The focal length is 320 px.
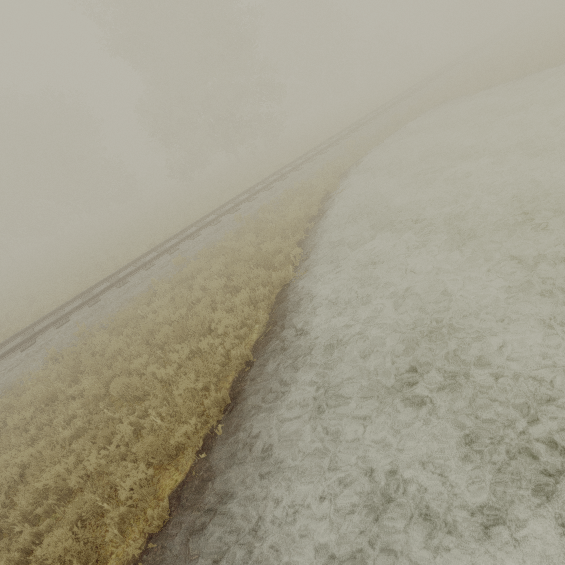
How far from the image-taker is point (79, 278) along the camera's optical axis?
1865 cm

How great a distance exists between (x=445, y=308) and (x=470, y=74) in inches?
954

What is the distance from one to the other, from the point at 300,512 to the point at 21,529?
15.3ft

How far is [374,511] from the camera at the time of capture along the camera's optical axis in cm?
394

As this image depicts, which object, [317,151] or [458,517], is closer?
[458,517]

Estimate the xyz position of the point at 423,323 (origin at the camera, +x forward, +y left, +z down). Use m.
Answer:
(6.14, -2.71, 0.78)

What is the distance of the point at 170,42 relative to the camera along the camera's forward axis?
95.7ft

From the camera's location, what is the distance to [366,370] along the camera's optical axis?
5.70m

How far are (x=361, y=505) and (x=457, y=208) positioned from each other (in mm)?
8386

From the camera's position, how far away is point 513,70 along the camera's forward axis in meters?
18.4

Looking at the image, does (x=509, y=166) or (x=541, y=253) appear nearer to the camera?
(x=541, y=253)

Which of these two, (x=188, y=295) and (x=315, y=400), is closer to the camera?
(x=315, y=400)

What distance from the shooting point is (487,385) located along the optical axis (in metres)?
4.71

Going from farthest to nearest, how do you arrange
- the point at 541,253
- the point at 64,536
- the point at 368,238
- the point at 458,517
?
the point at 368,238, the point at 541,253, the point at 64,536, the point at 458,517

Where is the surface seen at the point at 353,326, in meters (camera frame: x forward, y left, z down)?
(6.75, -1.50, 0.92)

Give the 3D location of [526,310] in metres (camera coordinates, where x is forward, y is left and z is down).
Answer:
(5.53, -4.25, 0.48)

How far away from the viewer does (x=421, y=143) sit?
15895 mm

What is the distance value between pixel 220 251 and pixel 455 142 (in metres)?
11.6

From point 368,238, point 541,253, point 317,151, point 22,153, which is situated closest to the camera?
point 541,253

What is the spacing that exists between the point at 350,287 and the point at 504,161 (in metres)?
7.81
